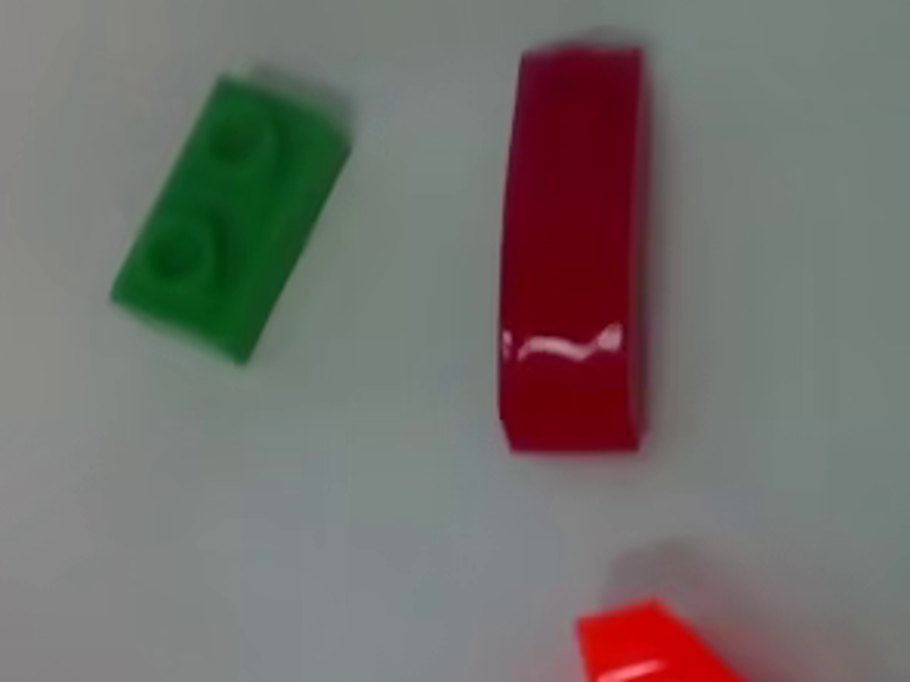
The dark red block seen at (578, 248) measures 1.7 cm across.
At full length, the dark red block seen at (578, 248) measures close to 5.0 cm.
